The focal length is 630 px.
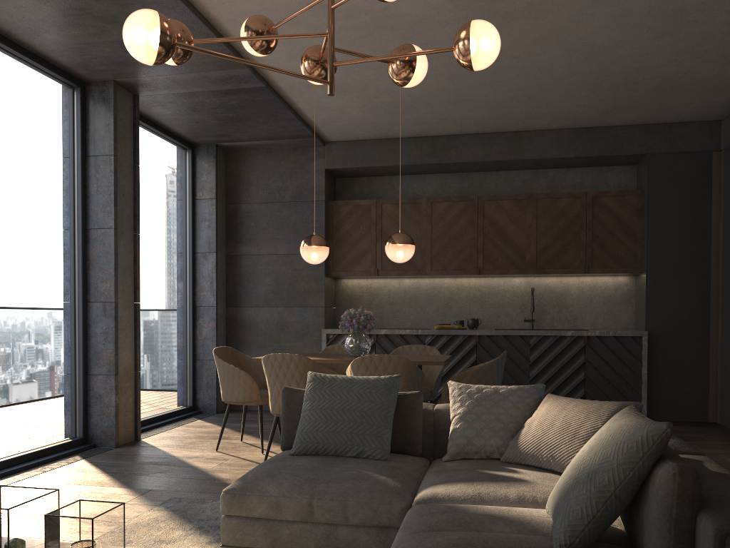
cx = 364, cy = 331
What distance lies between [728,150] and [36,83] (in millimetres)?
6082

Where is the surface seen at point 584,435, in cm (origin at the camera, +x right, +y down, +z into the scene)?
(97, 46, 278)

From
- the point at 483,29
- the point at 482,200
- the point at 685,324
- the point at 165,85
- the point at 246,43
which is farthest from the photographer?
the point at 482,200

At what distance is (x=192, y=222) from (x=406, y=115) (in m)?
2.64

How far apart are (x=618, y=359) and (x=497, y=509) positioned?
458 centimetres

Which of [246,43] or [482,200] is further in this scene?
[482,200]

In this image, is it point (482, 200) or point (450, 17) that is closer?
point (450, 17)

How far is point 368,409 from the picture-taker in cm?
320

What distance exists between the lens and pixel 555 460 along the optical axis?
9.21ft

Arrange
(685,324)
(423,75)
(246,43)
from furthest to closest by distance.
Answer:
(685,324) > (246,43) > (423,75)

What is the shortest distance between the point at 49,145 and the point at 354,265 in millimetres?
3362

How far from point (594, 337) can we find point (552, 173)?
194 cm

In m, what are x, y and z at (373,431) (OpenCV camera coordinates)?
(0.04, 0.50, 3.14)

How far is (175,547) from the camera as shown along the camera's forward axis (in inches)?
114

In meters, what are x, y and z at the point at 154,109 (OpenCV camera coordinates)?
(-1.96, -2.06, 5.85)

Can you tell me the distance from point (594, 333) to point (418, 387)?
2907mm

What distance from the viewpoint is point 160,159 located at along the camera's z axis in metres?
6.42

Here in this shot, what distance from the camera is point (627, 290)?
272 inches

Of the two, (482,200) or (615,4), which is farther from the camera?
(482,200)

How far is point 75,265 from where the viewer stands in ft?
16.8

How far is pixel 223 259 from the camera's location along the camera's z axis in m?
7.28

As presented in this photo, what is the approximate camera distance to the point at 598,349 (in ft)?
21.2

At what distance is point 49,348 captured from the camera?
15.9 ft
